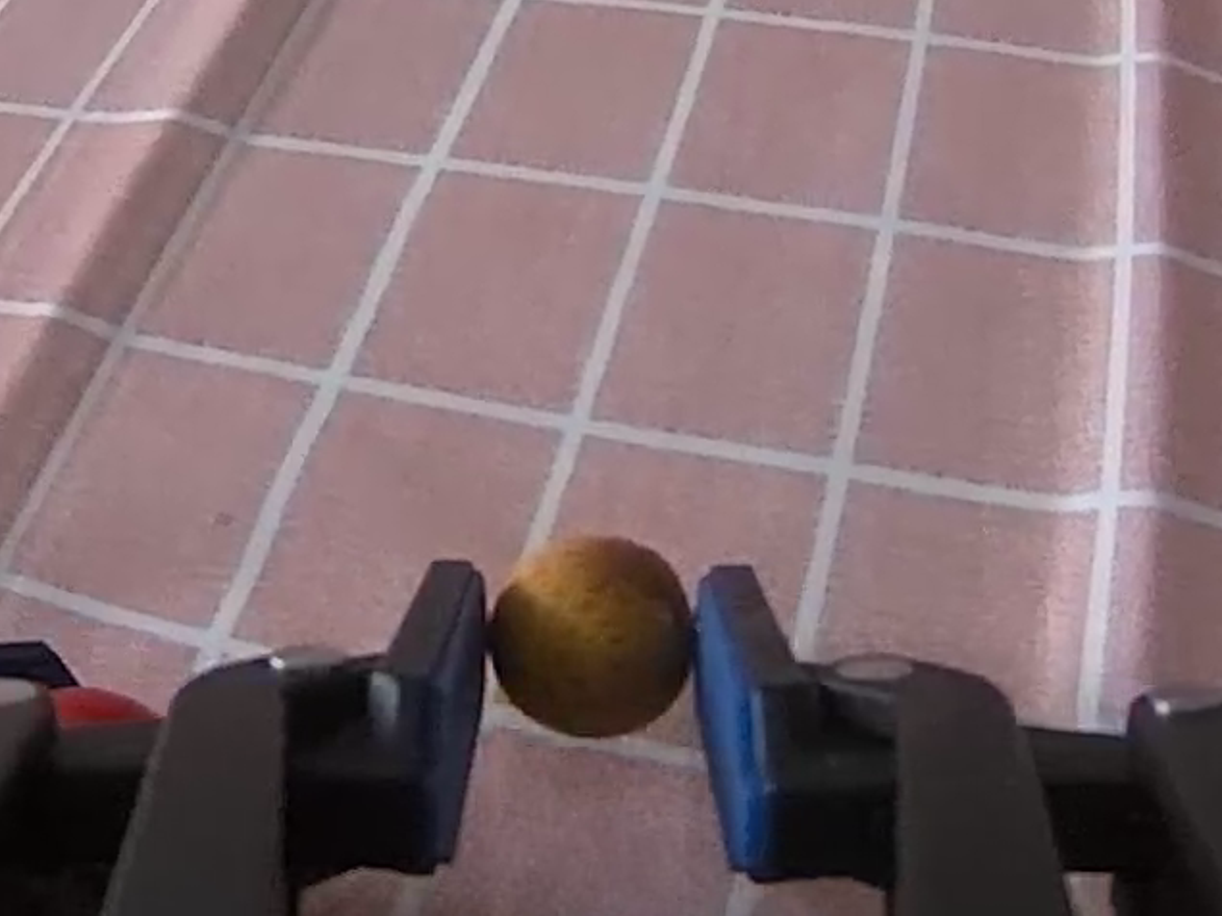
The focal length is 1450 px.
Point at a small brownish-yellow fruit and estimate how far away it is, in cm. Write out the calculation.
Location: (589, 632)
Endpoints: (592, 537), (592, 737)
Size in pixels = 737 - 537 = 200 px
True size ≈ 1.9 cm
Distance = focal length · true size / size in pixels = 1450 · 1.9 / 200 = 13.8 cm
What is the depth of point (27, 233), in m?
0.251
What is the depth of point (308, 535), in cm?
20.4
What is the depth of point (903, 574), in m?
0.191
